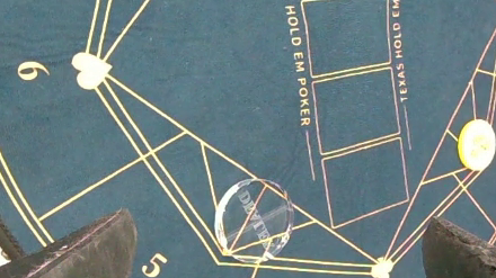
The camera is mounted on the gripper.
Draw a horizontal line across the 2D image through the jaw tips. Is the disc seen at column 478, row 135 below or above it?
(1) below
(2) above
2
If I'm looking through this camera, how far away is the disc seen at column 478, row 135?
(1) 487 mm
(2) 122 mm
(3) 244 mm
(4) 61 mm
1
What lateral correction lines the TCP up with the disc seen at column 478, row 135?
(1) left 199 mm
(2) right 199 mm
2
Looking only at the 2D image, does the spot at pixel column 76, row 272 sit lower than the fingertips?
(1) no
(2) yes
2
